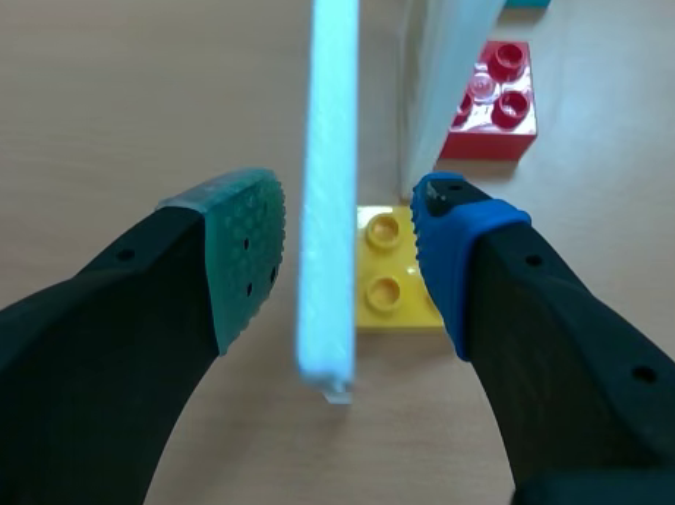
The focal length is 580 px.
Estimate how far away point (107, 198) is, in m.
0.18
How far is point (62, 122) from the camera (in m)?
0.18
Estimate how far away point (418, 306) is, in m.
0.16
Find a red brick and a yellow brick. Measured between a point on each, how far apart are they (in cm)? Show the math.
Red brick: pixel (495, 100), depth ≈ 17.1 cm
Yellow brick: pixel (390, 277), depth ≈ 16.1 cm
Difference in the image plane ≈ 6.0 cm
Depth difference = 17.1 − 16.1 = 1.0 cm
Straight-line distance = √(difference in the image plane² + depth difference²) = √(6.0² + 1.0²) = 6.1 cm
